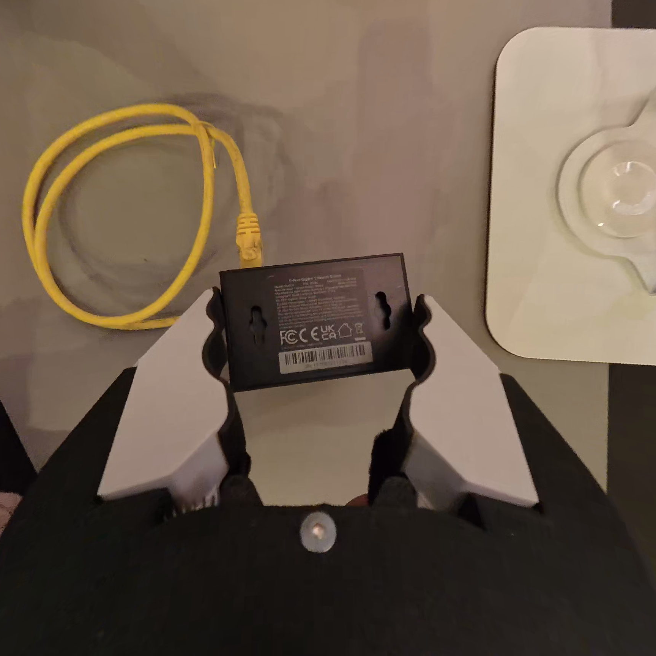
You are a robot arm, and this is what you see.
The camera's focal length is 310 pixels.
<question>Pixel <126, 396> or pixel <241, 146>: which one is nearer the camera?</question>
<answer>Pixel <126, 396>.</answer>
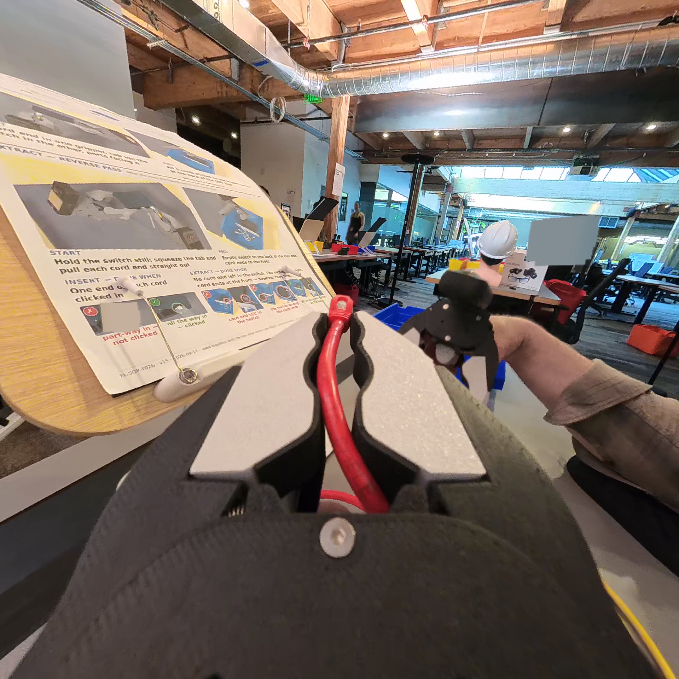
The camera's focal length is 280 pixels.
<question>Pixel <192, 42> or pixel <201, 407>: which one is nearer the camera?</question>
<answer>Pixel <201, 407>.</answer>
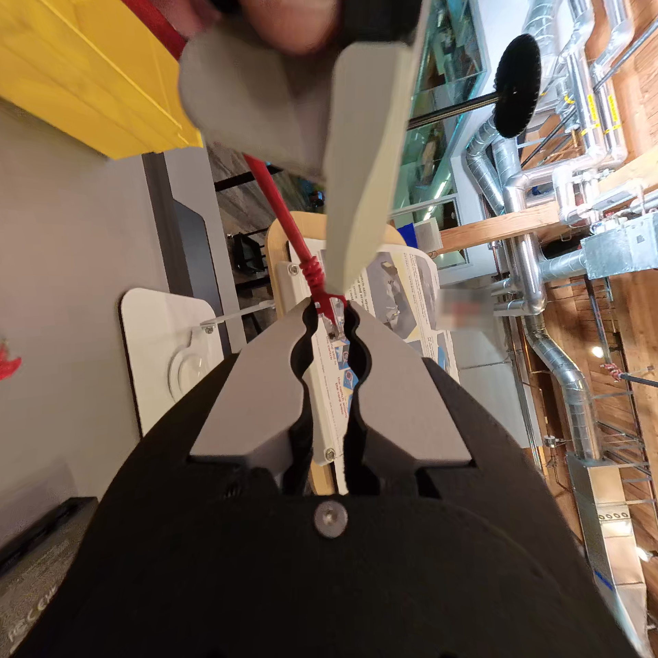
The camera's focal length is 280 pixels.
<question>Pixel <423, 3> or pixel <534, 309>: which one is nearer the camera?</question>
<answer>Pixel <423, 3>.</answer>
